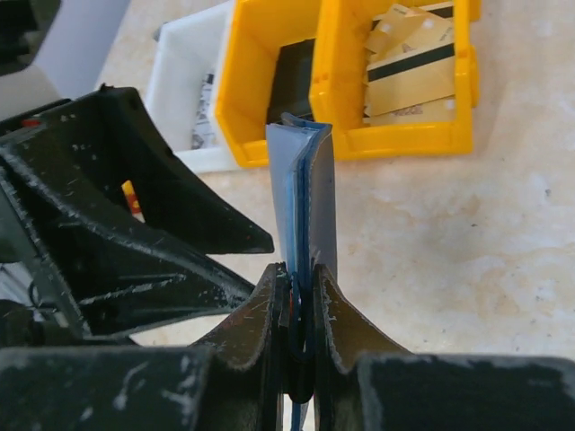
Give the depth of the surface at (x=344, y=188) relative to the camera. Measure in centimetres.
39.0
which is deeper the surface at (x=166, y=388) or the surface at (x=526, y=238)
surface at (x=526, y=238)
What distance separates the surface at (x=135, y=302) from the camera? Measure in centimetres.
19.3
